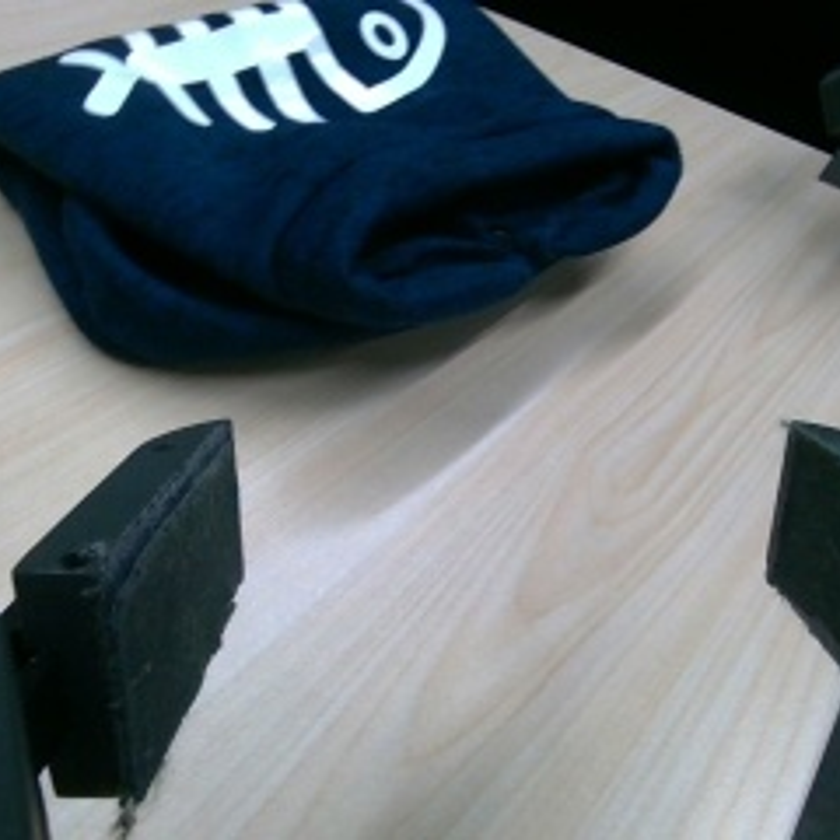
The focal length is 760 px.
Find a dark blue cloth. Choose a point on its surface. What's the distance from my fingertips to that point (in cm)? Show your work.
Where the fingertips would meet: pixel (506, 470), depth ≈ 11.4 cm
Dark blue cloth: pixel (299, 176), depth ≈ 20.4 cm
Ahead = object depth - fingertip depth = 20.4 - 11.4 = 9.0 cm
Right of the fingertips ≈ -4.8 cm
Down from the fingertips ≈ -7.3 cm
Total distance = √(ahead² + right² + down²) = √(9.0² + (-4.8)² + (-7.3)²) = 12.5 cm
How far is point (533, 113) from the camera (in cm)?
26.1
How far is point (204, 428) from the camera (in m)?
0.09
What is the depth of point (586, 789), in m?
0.15
